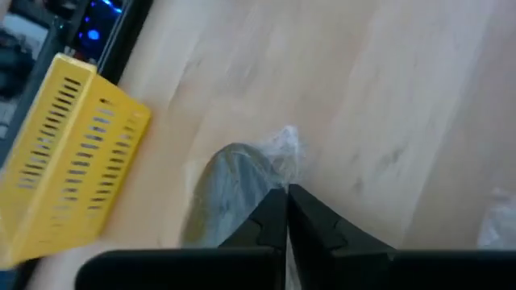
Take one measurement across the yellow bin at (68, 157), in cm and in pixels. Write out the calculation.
Physical span ≈ 14.1 cm
Opposite edges: (25, 259), (105, 79)
Span in the image = √((105 - 25)² + (259 - 79)²) = 197 px
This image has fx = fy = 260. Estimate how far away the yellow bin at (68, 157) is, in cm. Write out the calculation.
Distance from the camera = focal length × physical span / span in the image = 260 × 14.1 / 197 = 18.6 cm
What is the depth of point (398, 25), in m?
0.126
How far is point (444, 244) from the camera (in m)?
0.095
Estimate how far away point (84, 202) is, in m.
0.201
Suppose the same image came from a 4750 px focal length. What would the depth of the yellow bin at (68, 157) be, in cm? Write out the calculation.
Distance from the camera = focal length × physical span / span in the image = 4750 × 14.1 / 197 = 340.0 cm
